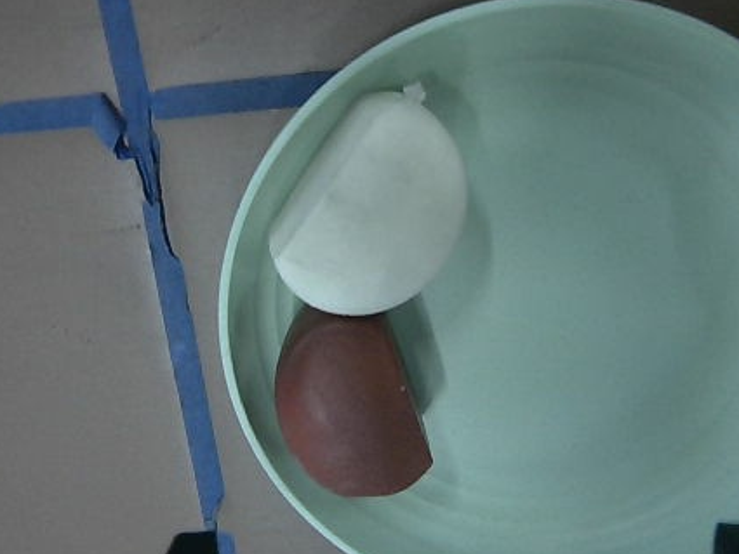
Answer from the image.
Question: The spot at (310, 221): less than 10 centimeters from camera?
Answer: Nope

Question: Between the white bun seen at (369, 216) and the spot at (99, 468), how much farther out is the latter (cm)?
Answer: 8.4

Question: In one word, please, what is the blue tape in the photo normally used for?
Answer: Masking

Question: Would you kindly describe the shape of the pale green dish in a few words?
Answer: Round with a raised rim

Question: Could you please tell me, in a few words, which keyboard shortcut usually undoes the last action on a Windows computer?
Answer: Ctrl + Z

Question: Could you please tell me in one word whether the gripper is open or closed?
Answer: Open

